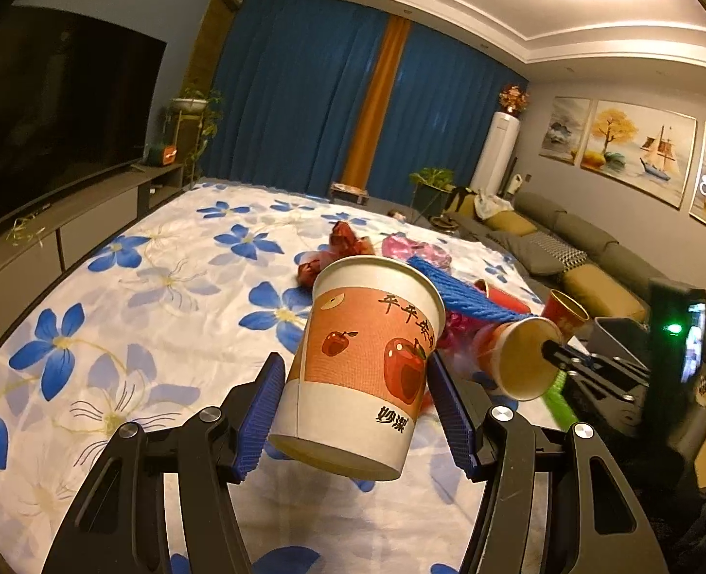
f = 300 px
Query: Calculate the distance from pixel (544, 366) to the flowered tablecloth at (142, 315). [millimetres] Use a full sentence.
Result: The straight-line distance between pixel (544, 366) and the flowered tablecloth at (142, 315) is 368 millimetres.
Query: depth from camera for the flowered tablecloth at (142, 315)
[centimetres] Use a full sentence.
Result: The depth of the flowered tablecloth at (142, 315) is 22.3 centimetres.
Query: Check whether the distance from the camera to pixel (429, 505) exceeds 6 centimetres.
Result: yep
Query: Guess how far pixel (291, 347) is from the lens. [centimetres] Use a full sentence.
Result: In camera coordinates, pixel (291, 347) has a depth of 25.3 centimetres.
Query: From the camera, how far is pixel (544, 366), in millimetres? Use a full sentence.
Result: The range from the camera to pixel (544, 366) is 218 millimetres.
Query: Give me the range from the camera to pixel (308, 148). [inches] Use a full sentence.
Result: The camera sees pixel (308, 148) at a depth of 117.1 inches.
